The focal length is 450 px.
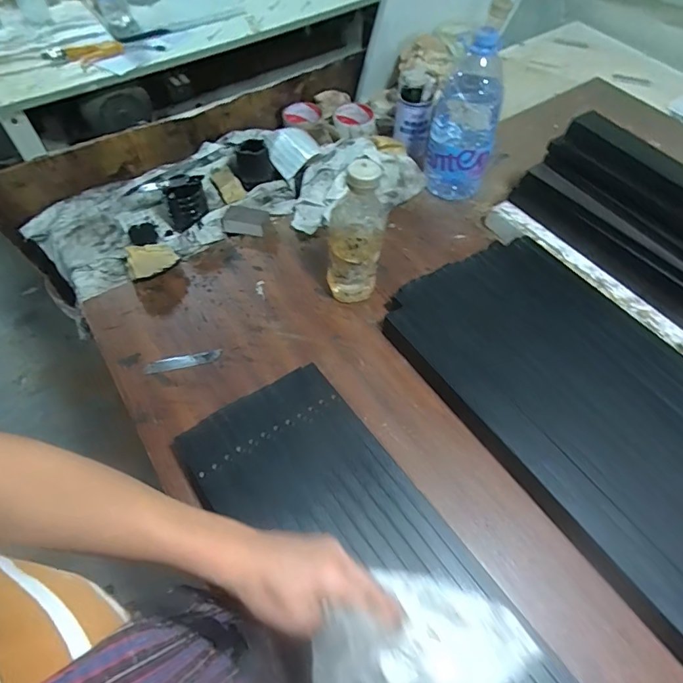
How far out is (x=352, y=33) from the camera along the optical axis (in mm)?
1473

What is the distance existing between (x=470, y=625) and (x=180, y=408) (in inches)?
15.66

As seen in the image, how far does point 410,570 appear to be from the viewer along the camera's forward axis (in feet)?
1.436

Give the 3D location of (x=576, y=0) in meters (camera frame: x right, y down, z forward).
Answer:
(0.569, -0.825, 1.101)

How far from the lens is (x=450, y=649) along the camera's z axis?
39.3cm

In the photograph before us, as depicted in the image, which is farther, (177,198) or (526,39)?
(526,39)

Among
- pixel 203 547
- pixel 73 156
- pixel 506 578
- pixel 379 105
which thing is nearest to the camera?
pixel 203 547

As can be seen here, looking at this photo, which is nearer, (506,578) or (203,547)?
(203,547)

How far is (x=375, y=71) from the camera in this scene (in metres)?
0.861

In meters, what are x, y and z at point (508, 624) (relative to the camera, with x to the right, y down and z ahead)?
(0.151, 0.256, 0.411)

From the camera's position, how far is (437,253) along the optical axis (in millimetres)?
726

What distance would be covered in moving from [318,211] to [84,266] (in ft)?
1.241

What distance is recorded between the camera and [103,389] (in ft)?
5.266

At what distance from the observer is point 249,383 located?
0.599m

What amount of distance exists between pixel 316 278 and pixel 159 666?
0.515 m

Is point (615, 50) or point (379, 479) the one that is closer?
point (379, 479)

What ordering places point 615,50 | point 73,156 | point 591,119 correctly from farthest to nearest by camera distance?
point 615,50 → point 73,156 → point 591,119

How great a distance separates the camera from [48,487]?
323mm

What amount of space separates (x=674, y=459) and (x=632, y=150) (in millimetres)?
400

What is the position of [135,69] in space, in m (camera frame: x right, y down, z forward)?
(-0.409, -0.539, 0.901)

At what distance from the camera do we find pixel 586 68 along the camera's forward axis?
1.022 metres

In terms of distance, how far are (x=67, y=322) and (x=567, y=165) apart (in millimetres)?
1642

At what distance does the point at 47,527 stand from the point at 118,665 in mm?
152
